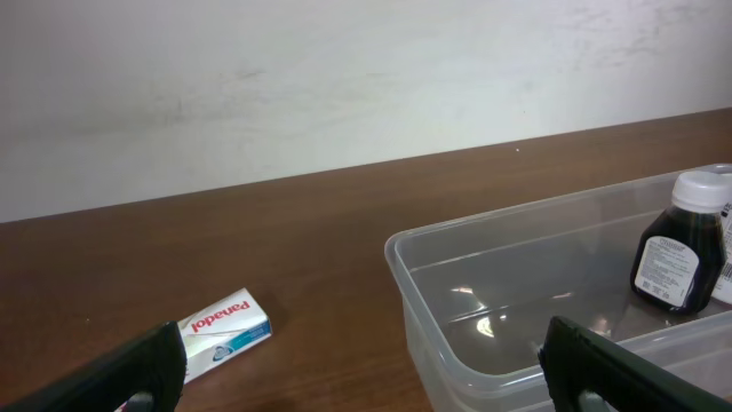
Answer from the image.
Input: To place the dark bottle at the container located at [504, 268], which direction across the image would it travel, left or right?
Output: left
Input: In this photo, with respect to the white box located at [230, 326], does the container located at [504, 268] appear left or right?
Output: right
Input: To reach the white box located at [230, 326] in this image, which way should the dark bottle go vertically?
Output: down
